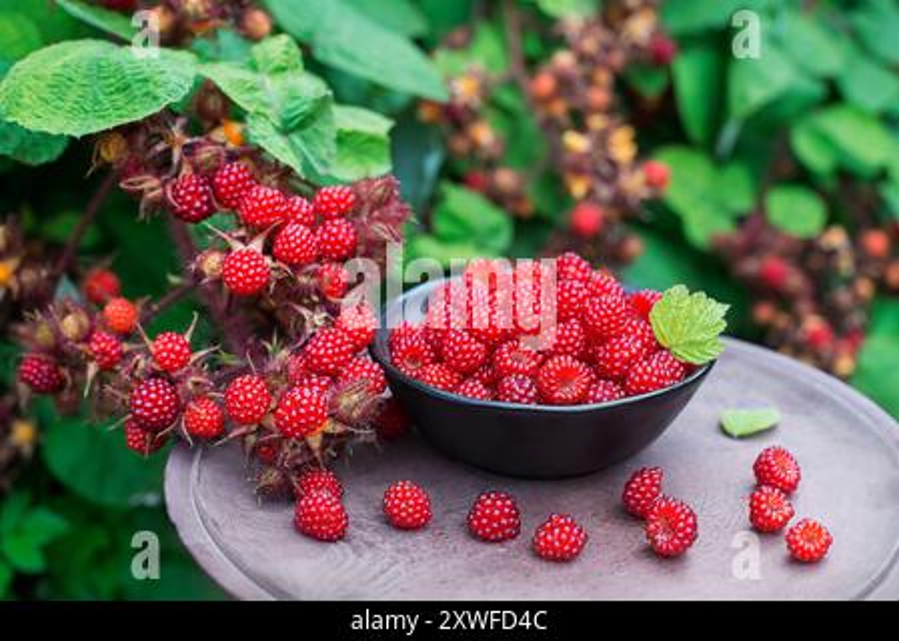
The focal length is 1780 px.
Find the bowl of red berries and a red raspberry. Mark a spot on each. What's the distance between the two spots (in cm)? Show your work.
Bowl of red berries: at (545, 365), depth ≈ 61.6 cm
Red raspberry: at (653, 373), depth ≈ 61.9 cm
Gap across the image ≈ 3.8 cm
Depth gap = 61.9 - 61.6 = 0.3 cm
Total distance = sqrt(gap across the image^2 + depth gap^2) = sqrt(3.8^2 + 0.3^2) = 3.8 cm
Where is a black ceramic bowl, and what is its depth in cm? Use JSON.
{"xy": [529, 425], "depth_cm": 61.3}
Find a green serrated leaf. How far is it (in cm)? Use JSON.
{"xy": [689, 325], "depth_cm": 63.0}
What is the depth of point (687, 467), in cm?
66.2
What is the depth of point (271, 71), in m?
0.73
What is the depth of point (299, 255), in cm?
63.7
